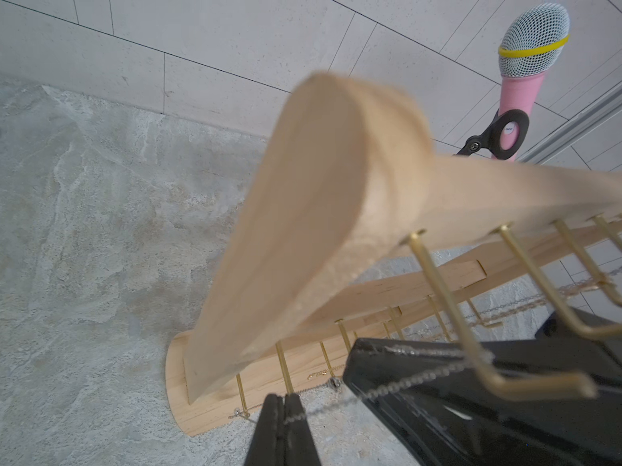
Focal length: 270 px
- How far do I shift left or right to line up with the pink microphone? Use mm.
- right: 226 mm
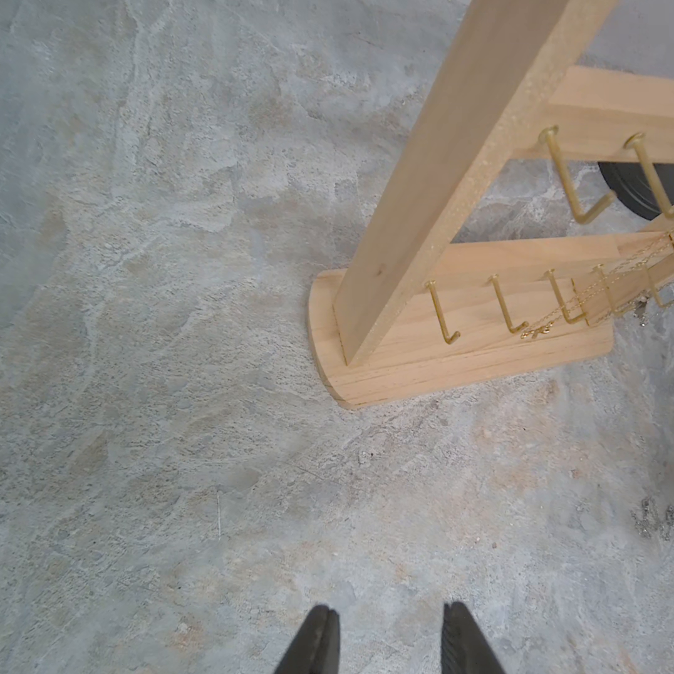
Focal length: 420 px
- How far do I shift left or right to line up with the pale wooden stand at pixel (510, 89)? Use mm.
- right: 30 mm
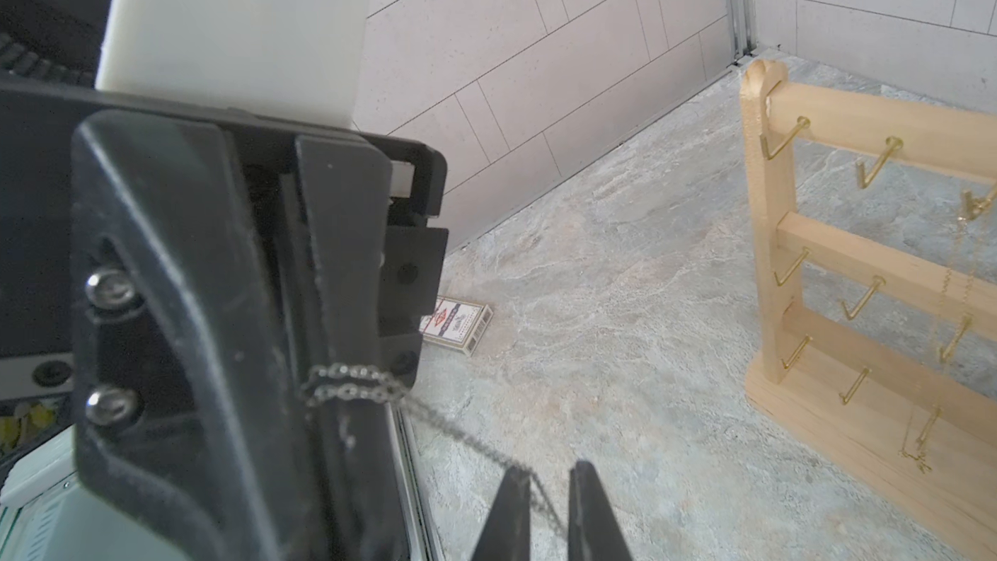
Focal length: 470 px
- How far do I shift left or right to line up with the gold hook at pixel (890, 143)? Use mm.
- right: 150 mm
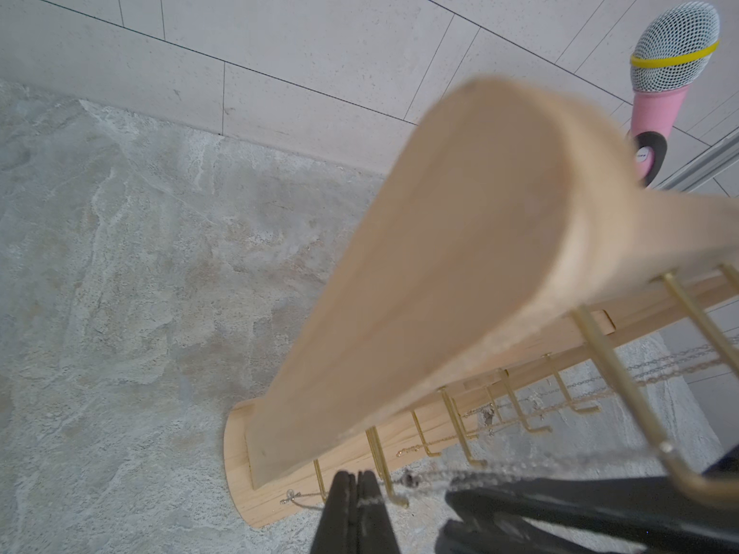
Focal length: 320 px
- How far do I shift left or right to line up with the pink microphone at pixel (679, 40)? Use mm.
- right: 237 mm
